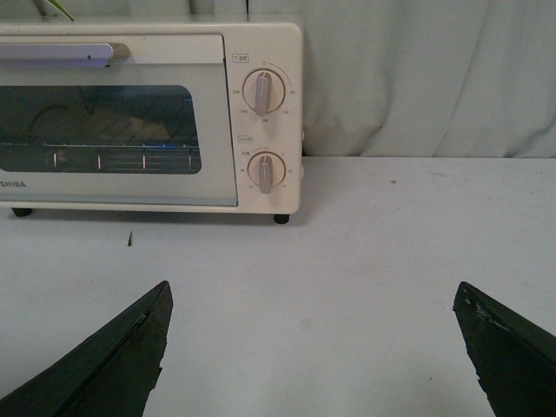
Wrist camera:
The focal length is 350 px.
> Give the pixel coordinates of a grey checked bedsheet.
I can't spot any grey checked bedsheet.
> At which pixel can you see a pleated grey curtain, and how far away, in m?
(x=418, y=77), 0.47 m
